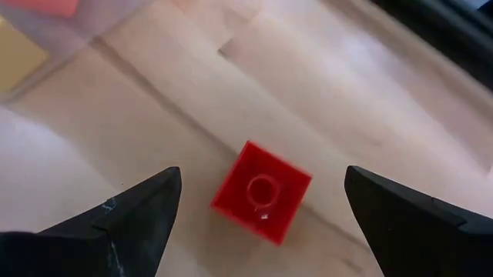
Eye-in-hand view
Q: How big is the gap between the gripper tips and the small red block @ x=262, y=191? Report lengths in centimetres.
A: 0.7 centimetres.
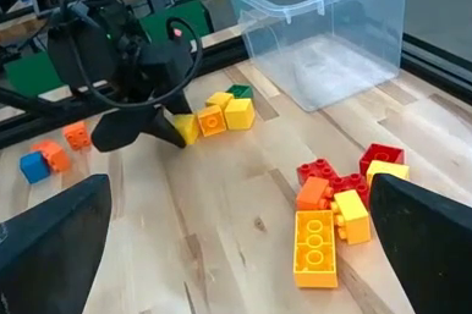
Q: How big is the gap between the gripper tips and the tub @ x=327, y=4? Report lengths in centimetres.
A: 36.9 centimetres.
